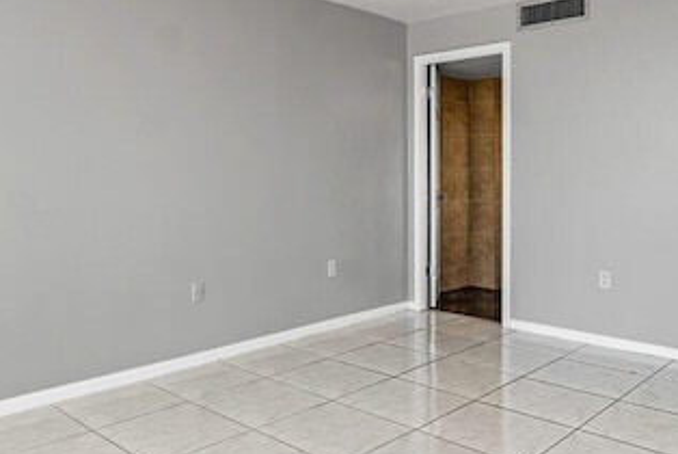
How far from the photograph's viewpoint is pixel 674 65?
4219 mm

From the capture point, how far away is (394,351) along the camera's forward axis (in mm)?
4492

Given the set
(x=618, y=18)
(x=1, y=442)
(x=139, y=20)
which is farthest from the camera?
(x=618, y=18)

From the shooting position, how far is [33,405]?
11.0ft

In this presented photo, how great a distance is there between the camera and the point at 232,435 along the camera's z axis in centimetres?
307

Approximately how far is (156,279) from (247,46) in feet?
5.55

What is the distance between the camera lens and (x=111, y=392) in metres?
3.63

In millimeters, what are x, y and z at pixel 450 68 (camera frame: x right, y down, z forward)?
(1044, -1524, 5984)

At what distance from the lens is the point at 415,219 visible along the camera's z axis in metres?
5.66

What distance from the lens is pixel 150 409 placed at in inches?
133

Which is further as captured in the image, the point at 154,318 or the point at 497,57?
the point at 497,57

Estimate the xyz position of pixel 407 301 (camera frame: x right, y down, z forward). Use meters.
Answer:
(0.59, 0.65, 5.77)

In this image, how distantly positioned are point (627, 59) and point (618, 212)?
1.06m

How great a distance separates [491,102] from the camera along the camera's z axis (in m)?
6.67

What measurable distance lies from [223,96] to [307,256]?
1.39 meters

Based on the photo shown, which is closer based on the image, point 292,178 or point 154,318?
point 154,318

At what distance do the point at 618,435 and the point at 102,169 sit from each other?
9.86 ft

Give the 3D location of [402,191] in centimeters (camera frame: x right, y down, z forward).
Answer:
(55, -33, 567)

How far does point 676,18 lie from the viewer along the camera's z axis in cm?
418

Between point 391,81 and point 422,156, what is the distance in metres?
0.72

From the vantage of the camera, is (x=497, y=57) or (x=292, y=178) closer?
(x=292, y=178)

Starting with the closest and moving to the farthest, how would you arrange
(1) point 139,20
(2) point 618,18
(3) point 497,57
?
(1) point 139,20 < (2) point 618,18 < (3) point 497,57

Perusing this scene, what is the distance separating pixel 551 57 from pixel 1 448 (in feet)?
14.1
